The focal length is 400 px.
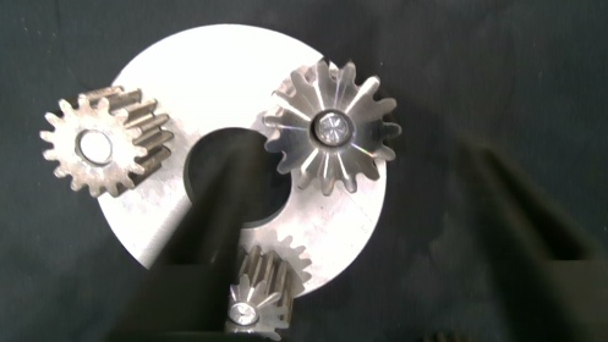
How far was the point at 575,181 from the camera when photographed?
7.17 inches

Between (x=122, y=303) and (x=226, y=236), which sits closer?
(x=226, y=236)

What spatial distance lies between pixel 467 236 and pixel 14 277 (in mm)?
239

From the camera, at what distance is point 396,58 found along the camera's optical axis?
169 millimetres

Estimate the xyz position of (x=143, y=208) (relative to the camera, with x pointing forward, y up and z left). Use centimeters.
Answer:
(19.6, -1.8, 7.7)

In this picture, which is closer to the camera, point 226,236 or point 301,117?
point 226,236

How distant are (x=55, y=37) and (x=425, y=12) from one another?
16.0 centimetres

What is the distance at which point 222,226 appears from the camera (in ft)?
0.295

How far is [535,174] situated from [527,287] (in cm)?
12.5

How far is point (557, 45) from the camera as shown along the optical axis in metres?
0.163

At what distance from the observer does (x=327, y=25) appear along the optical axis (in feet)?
0.546

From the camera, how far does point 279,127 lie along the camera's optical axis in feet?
0.470

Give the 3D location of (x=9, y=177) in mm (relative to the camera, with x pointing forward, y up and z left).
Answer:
(200, -3, 145)

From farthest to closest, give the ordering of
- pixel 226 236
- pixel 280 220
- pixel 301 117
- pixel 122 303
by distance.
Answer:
pixel 122 303 → pixel 280 220 → pixel 301 117 → pixel 226 236

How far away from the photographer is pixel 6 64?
0.593 feet

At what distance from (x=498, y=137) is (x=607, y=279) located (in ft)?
0.387

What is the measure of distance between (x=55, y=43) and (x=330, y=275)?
6.51 inches

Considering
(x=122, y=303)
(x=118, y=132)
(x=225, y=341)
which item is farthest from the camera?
(x=122, y=303)

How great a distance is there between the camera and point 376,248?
0.656 feet

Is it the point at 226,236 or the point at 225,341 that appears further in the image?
the point at 226,236

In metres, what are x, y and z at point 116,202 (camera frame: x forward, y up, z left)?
(0.197, -0.015, 0.091)

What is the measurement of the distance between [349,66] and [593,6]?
0.113 metres

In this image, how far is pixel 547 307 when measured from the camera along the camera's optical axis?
7.0 cm
